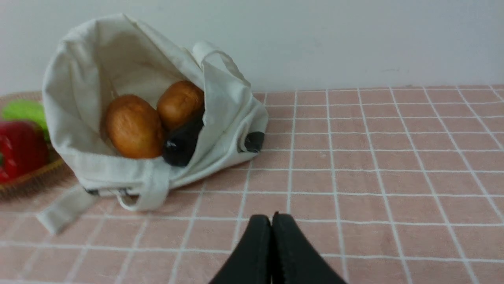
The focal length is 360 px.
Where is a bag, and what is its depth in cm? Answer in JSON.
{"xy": [116, 59], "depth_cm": 41.6}
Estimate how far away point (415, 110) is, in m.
0.520
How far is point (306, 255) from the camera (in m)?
0.087
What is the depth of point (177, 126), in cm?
45.3
